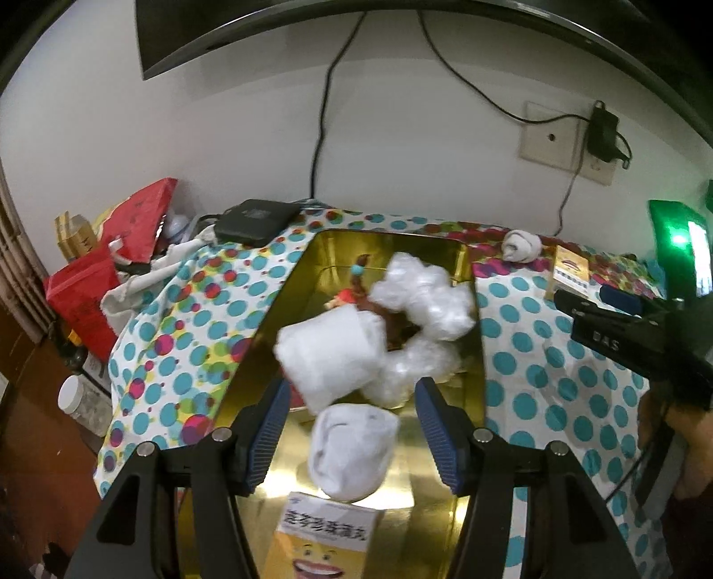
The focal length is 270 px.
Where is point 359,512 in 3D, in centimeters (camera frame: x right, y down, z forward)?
(0.4, 10.8, 11.4)

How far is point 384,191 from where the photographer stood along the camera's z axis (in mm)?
375

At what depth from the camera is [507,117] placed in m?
0.246

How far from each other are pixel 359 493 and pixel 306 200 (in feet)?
1.327

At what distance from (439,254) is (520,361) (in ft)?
0.429

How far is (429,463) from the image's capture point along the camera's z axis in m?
0.159

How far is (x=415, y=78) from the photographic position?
9.63 inches

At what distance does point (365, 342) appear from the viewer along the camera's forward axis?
145 millimetres

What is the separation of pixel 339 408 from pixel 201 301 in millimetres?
232

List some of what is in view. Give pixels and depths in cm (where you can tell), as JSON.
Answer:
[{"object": "gold tin box", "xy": [472, 338]}, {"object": "white jar", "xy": [80, 398]}, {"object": "wall socket", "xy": [566, 138]}, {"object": "yellow medicine box", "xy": [325, 538], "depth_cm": 10.5}]

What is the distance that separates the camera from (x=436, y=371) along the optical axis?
166 millimetres

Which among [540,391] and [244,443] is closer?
[244,443]

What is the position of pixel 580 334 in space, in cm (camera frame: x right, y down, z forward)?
(15.0, 1.8, 13.3)

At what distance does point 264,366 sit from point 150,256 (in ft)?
1.146

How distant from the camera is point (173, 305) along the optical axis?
0.285m

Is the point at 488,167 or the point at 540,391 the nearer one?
the point at 540,391

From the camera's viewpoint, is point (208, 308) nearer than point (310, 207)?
Yes

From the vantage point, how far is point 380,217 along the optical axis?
1.276 feet
